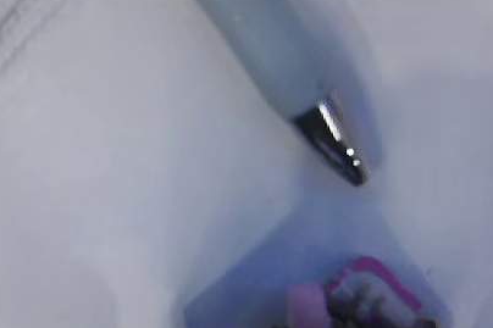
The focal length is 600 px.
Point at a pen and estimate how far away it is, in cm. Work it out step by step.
Pixel: (281, 54)
Edge pixels: (257, 87), (320, 43)
Size in the image = √((320 - 257)² + (87 - 43)²) = 77 px
True size ≈ 1.2 cm
Distance from the camera = focal length × true size / size in the image = 600 × 1.2 / 77 = 9.4 cm
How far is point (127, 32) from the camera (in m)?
0.097
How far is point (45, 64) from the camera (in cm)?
10.0
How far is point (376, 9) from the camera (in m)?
0.092
